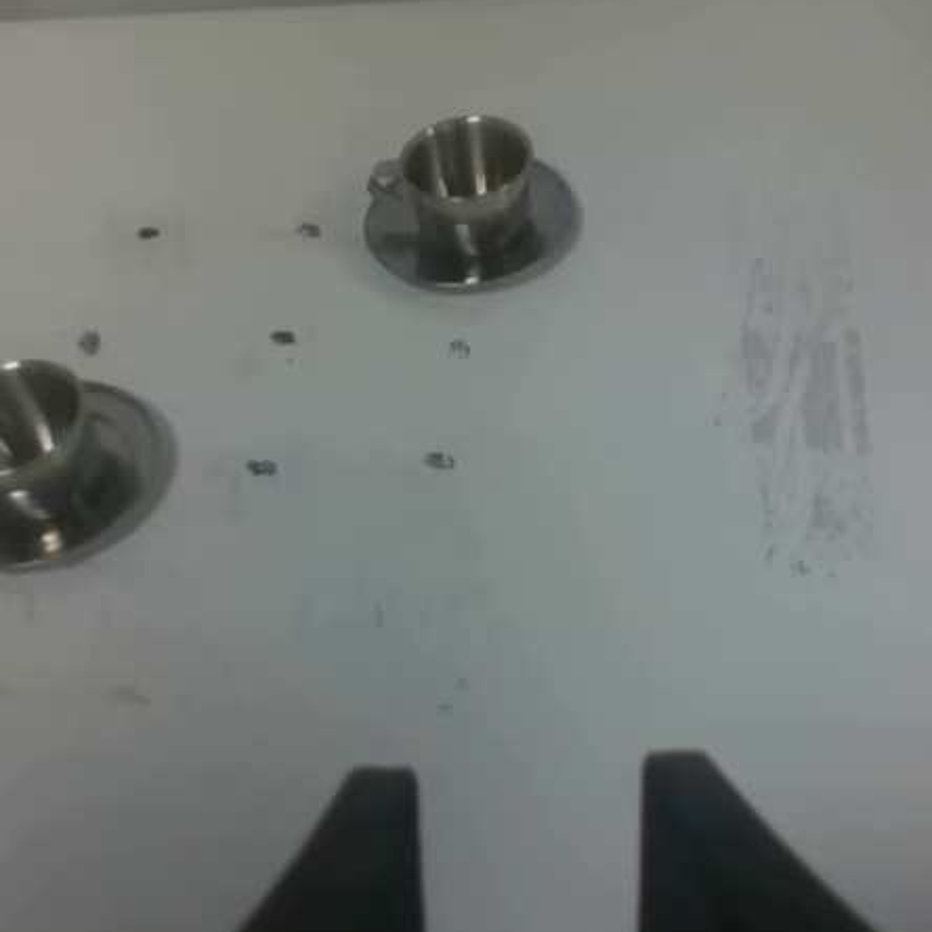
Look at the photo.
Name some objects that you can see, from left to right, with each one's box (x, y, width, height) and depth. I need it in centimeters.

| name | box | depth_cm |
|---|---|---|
| metal saucer | [365, 160, 216, 134] | 56.4 |
| metal cup | [367, 115, 166, 143] | 56.3 |

